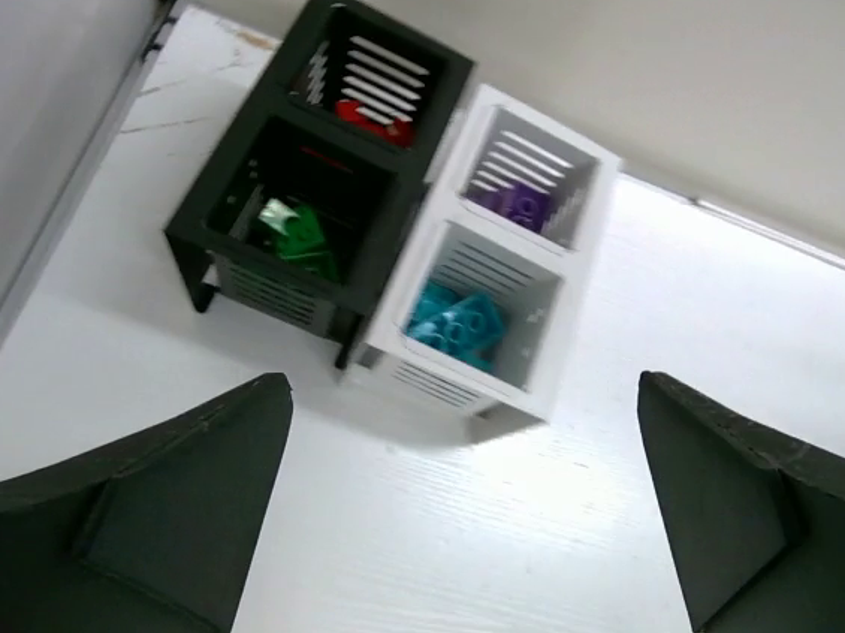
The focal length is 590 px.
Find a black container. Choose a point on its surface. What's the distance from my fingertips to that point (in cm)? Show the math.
Where the fingertips would meet: at (459, 385), depth ~ 14.9 cm
Black container: at (287, 148), depth ~ 34.0 cm
Forward = object depth - fingertip depth = 34.0 - 14.9 = 19.1 cm
Right of the fingertips ~ -10.8 cm
Down from the fingertips ~ -11.7 cm
Straight-line distance = sqrt(forward**2 + right**2 + down**2) = sqrt(19.1**2 + (-10.8)**2 + (-11.7)**2) = 24.9 cm
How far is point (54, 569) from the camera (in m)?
0.070
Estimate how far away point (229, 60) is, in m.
0.461
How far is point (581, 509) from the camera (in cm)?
44.4
